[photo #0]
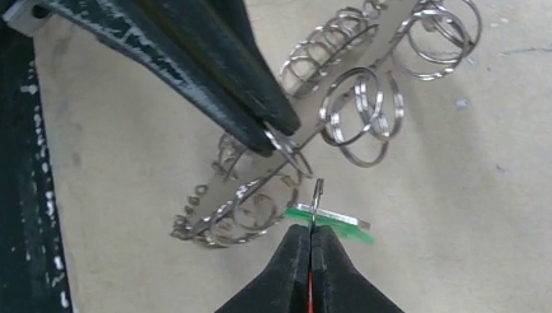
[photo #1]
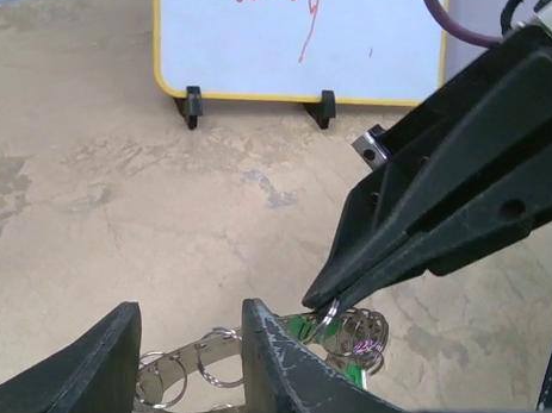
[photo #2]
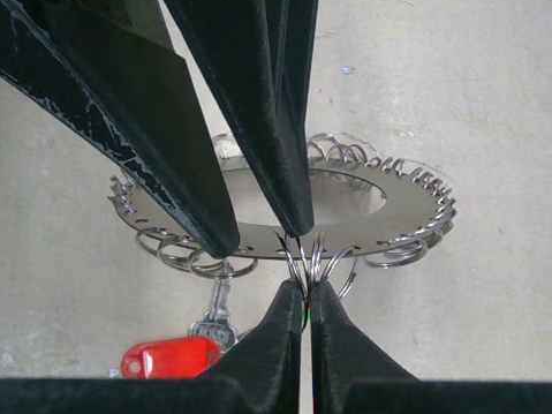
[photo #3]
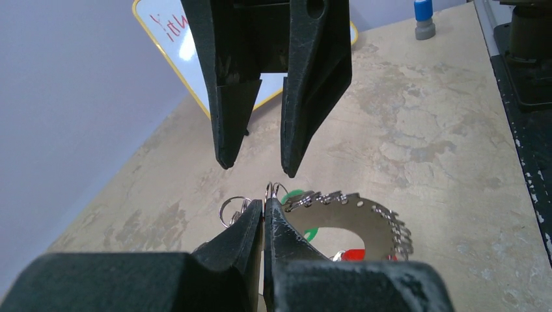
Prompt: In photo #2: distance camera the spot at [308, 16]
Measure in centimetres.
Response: 13.2

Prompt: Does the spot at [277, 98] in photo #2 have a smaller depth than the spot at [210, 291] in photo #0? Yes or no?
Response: Yes

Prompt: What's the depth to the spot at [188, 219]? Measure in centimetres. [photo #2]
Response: 12.2

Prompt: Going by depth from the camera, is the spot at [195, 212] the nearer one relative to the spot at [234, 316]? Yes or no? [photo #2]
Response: Yes

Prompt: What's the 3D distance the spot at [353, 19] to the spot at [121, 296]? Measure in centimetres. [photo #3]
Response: 72.7

